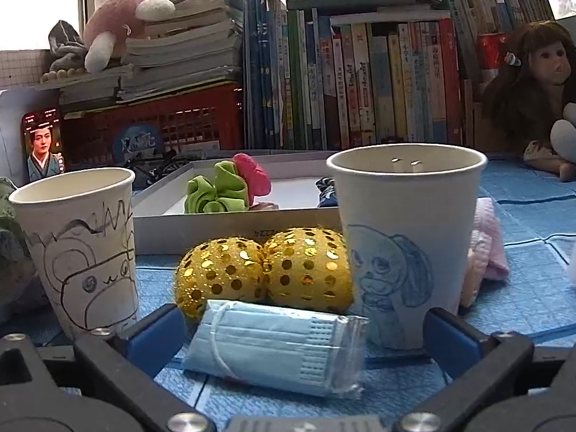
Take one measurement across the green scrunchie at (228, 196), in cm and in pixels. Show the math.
Actual span ≈ 5.3 cm
Opposite edges: (187, 188), (246, 185)
Span in pixels = √((246 - 187)² + (188 - 185)²) = 59 px
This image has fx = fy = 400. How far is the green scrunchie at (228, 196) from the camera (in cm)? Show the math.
Distance from the camera = focal length × actual span / span in pixels = 400 × 5.3 / 59 = 35.9 cm
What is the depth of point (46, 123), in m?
0.589
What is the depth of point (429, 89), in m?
0.631
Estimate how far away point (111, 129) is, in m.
0.644
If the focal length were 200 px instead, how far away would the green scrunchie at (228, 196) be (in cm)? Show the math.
Distance from the camera = focal length × actual span / span in pixels = 200 × 5.3 / 59 = 18.0 cm
